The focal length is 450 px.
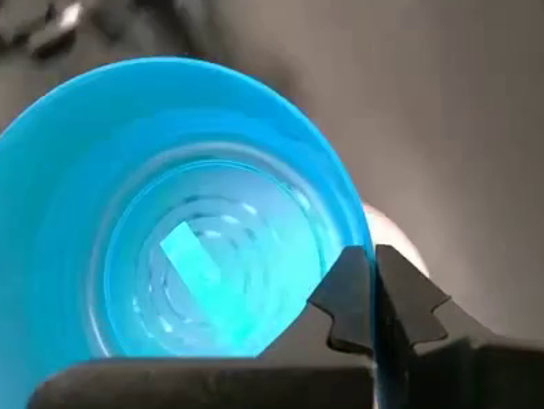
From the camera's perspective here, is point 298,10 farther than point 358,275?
Yes

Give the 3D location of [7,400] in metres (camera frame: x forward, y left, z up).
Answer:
(0.132, 0.074, -0.055)

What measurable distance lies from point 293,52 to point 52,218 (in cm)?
37.6

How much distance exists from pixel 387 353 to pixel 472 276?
345 mm

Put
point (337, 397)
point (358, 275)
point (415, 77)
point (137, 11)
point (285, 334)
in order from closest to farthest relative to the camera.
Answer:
1. point (337, 397)
2. point (285, 334)
3. point (358, 275)
4. point (137, 11)
5. point (415, 77)

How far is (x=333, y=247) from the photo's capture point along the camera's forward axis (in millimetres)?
151

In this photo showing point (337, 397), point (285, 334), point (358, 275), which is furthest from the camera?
point (358, 275)

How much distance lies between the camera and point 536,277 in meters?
0.371

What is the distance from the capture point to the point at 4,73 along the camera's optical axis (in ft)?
1.810

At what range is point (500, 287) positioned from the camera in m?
0.375

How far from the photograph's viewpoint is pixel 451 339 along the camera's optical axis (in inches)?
2.36

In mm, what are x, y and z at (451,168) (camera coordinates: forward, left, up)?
(410, -172, 35)

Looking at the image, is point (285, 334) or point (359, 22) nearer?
point (285, 334)

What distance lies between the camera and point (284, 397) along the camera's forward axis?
3.5 cm

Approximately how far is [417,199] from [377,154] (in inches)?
2.32

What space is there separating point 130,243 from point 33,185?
3.8 centimetres

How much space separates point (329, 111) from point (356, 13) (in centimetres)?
12.0

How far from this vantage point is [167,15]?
1.178 ft

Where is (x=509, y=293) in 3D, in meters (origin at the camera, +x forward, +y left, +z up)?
(0.373, -0.207, -0.077)

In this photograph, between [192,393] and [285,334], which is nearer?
[192,393]

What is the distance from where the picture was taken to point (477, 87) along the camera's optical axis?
1.387ft

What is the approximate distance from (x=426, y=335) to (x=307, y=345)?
17 millimetres

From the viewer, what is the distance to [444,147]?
16.38 inches
